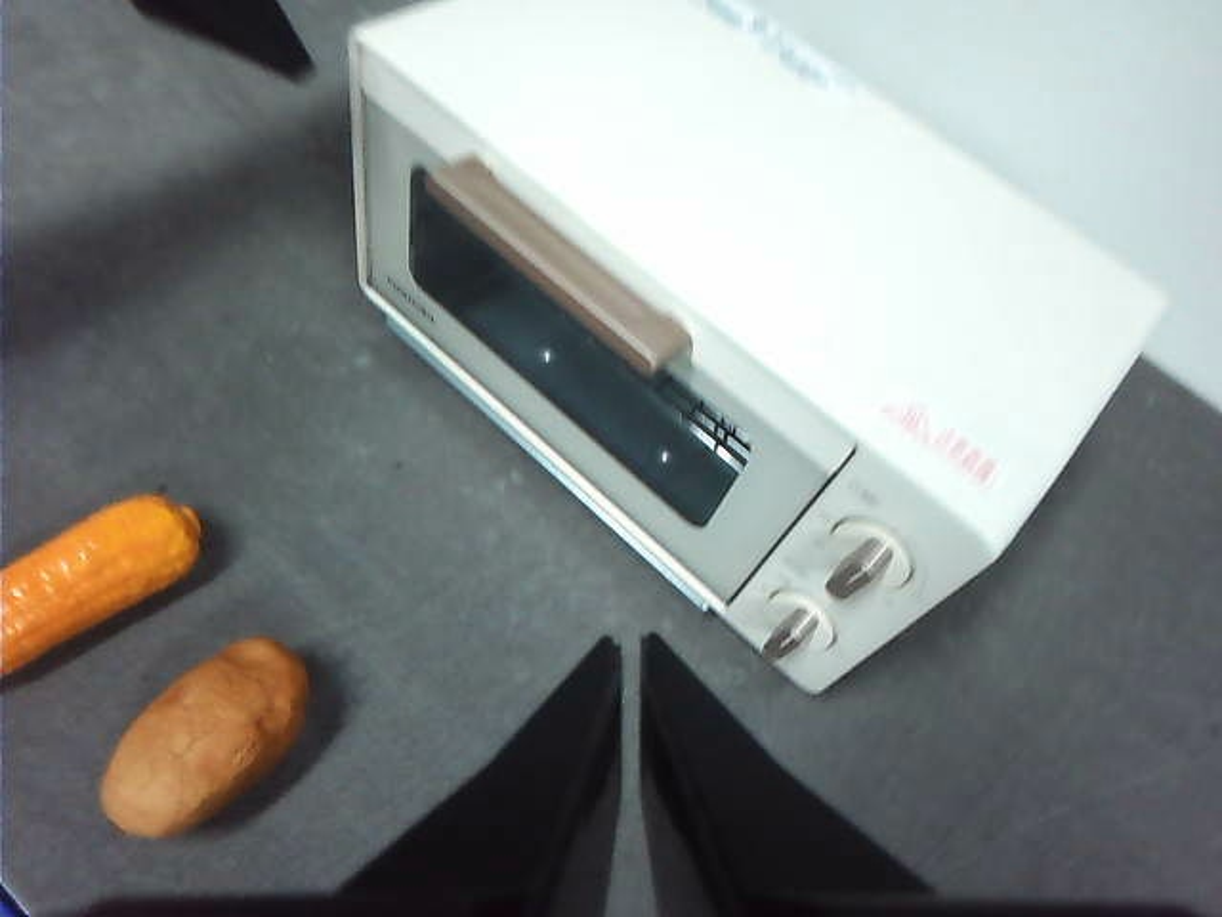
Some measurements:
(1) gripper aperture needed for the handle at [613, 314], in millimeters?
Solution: about 24 millimeters
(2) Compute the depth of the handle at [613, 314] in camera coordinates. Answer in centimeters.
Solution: about 34.9 centimeters
